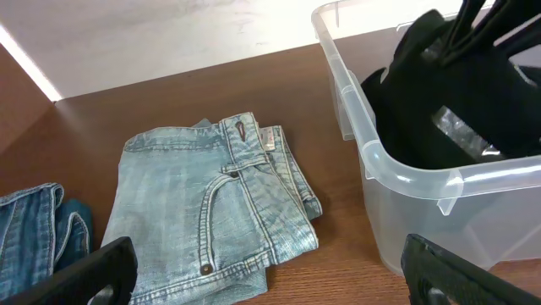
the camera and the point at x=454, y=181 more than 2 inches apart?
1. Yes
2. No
1. Yes
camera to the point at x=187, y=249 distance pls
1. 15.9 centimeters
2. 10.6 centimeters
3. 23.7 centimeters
3. 23.7 centimeters
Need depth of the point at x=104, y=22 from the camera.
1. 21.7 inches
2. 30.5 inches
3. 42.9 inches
1. 21.7 inches
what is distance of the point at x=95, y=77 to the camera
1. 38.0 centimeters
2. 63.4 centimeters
2. 63.4 centimeters
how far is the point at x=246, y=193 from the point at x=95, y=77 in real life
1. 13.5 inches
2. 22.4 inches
2. 22.4 inches
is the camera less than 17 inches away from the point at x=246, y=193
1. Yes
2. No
1. Yes
